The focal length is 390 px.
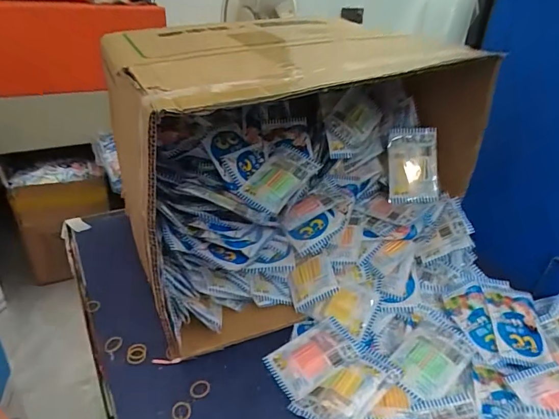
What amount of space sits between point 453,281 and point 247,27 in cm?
45.3

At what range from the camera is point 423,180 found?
550 millimetres

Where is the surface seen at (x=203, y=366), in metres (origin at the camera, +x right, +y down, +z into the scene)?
(-0.088, 0.182, 0.457)

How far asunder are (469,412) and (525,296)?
18.4 cm

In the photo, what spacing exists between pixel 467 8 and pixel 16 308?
9.275ft

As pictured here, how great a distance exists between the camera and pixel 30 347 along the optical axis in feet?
3.89

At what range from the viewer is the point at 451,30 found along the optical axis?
253.7 cm

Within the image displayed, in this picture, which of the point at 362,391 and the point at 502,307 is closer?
the point at 362,391

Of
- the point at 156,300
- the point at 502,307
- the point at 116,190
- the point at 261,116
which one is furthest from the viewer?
the point at 116,190

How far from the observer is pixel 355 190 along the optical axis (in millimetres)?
538

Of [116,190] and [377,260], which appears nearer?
[377,260]

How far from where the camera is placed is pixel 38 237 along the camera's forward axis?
4.210 feet

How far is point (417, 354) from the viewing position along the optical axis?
458 millimetres

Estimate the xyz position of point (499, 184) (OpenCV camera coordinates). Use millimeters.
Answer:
(417, -47, 745)

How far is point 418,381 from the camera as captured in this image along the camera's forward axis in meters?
0.43

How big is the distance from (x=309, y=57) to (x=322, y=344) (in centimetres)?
36.8

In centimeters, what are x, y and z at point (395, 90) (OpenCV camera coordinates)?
(17.5, -17.9, 59.5)

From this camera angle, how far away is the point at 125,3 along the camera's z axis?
1270mm

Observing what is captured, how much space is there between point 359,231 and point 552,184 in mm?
496

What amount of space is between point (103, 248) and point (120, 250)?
3.3 centimetres

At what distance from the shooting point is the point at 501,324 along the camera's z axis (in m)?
0.47

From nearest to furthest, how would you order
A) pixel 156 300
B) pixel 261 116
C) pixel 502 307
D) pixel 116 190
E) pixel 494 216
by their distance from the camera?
pixel 156 300 < pixel 502 307 < pixel 261 116 < pixel 494 216 < pixel 116 190

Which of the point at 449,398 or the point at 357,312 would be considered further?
the point at 357,312
